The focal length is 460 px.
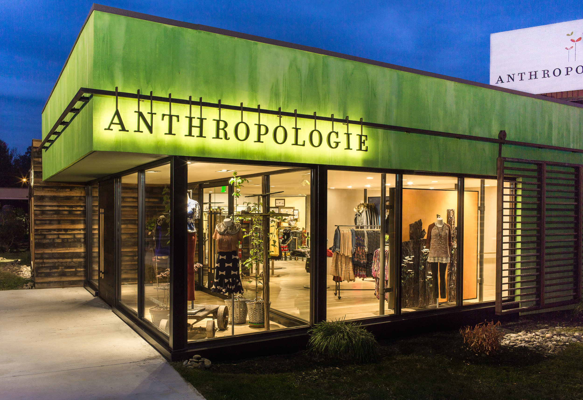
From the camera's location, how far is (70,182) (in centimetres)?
1088

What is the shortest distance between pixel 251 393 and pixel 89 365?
2.00 meters

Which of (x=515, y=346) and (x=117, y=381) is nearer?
(x=117, y=381)

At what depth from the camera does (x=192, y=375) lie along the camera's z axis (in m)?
4.93

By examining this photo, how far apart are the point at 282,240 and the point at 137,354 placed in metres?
2.41

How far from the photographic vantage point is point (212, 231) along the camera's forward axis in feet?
20.8

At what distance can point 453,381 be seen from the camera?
526 centimetres

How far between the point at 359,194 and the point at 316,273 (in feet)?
5.00

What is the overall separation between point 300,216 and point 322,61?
2204 millimetres

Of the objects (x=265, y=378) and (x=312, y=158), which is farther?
(x=312, y=158)

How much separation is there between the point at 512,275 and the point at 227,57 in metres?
5.79

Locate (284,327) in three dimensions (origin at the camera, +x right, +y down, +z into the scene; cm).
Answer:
(-9, 180, 652)

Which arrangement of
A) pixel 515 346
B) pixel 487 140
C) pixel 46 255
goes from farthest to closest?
pixel 46 255
pixel 487 140
pixel 515 346

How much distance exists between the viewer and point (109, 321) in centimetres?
745

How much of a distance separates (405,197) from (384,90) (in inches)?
67.6

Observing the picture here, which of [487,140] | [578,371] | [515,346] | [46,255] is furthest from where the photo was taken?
[46,255]

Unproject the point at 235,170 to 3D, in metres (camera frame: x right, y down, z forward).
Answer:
(-0.75, -0.40, 6.14)

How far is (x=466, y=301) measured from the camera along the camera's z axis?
7.98m

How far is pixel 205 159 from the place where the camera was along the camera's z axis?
5.61 meters

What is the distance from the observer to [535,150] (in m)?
8.66

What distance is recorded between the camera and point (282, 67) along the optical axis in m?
6.14

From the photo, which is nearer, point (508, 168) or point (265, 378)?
point (265, 378)

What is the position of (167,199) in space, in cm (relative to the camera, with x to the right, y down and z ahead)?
(-155, 0, 571)
